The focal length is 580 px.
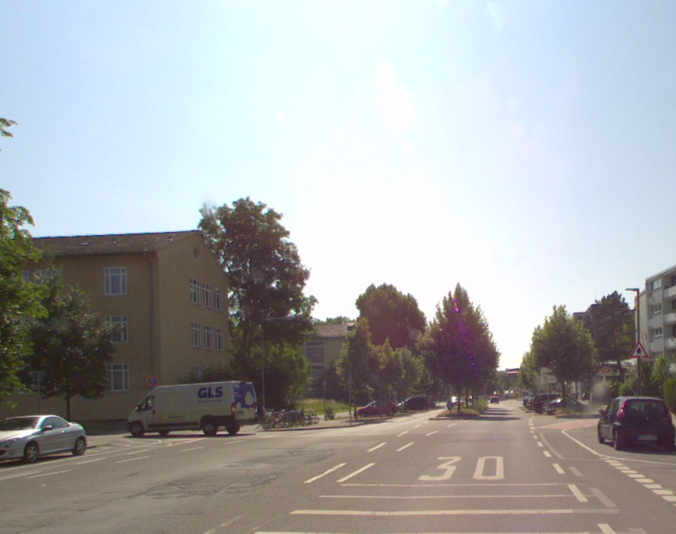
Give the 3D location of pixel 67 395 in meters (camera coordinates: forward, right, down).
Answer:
(39.38, -15.89, 8.08)

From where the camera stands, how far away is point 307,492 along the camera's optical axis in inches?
364

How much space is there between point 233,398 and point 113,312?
74.8ft

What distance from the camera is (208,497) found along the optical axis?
9.41m

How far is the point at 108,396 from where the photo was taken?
47.1 m

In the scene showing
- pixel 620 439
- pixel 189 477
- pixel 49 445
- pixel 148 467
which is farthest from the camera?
pixel 49 445

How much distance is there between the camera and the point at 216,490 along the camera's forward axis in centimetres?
1002

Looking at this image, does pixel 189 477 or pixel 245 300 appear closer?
pixel 189 477

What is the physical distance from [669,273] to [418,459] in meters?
54.4

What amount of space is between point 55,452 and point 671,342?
5625 cm

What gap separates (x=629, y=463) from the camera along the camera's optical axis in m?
10.8

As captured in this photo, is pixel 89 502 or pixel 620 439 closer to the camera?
pixel 89 502

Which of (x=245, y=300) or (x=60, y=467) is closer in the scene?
(x=60, y=467)

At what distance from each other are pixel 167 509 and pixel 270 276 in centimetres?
5038

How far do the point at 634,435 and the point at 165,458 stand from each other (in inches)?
517

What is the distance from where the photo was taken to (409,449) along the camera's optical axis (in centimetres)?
1602

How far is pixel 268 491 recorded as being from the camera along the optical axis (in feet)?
30.9

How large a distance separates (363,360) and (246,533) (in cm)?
3697

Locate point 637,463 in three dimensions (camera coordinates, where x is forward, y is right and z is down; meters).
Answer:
(10.69, 6.24, 3.95)

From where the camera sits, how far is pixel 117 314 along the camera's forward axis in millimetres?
48211

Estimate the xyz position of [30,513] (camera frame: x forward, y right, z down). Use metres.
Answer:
(9.15, -4.35, 3.59)

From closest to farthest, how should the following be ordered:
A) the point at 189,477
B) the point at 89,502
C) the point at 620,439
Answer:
the point at 89,502 < the point at 189,477 < the point at 620,439

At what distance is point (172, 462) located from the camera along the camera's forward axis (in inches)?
630
